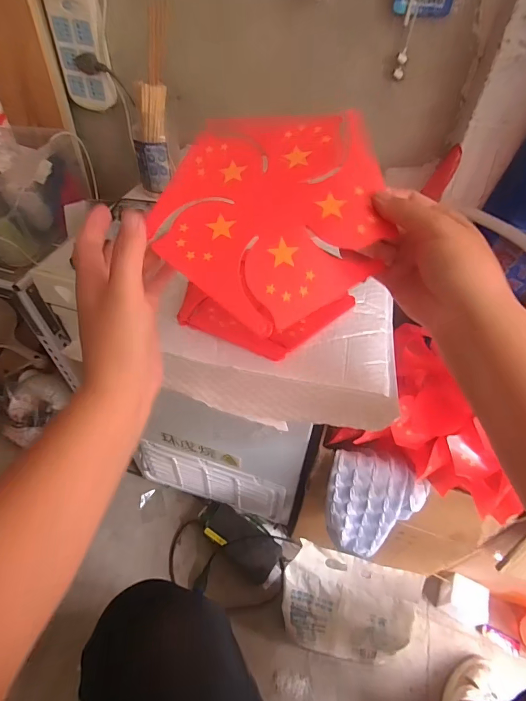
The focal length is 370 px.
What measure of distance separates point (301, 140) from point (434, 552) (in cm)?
70.6

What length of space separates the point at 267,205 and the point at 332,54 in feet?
1.66

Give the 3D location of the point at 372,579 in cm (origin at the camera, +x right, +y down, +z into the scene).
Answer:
(16.9, 35.6, 57.3)

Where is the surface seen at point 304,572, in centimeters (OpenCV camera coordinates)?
(6.8, 36.4, 60.6)

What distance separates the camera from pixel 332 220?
27.1 centimetres

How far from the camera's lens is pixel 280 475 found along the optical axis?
2.216 ft

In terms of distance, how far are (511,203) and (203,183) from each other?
1.680 ft

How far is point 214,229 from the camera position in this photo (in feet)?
0.91

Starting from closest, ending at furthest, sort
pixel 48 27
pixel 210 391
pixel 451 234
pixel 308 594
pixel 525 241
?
pixel 451 234
pixel 210 391
pixel 525 241
pixel 308 594
pixel 48 27

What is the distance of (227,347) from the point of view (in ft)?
1.25

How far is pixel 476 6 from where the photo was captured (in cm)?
51.1

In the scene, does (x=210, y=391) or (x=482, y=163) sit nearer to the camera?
(x=210, y=391)

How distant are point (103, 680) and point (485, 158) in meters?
0.83

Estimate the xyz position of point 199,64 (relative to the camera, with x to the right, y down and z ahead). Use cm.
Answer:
(-11.3, -50.8, 66.8)

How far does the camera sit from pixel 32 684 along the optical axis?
64.1 centimetres

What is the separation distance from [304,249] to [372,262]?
2.44 inches

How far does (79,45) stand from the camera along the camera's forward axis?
0.68m

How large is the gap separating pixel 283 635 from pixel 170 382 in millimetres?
674

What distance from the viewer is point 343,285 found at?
279 mm

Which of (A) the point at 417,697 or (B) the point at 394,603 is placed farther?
(A) the point at 417,697

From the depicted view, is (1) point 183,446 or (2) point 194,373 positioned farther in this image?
(1) point 183,446

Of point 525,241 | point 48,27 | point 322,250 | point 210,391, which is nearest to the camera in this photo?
point 322,250

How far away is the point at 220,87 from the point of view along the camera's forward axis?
68.7cm
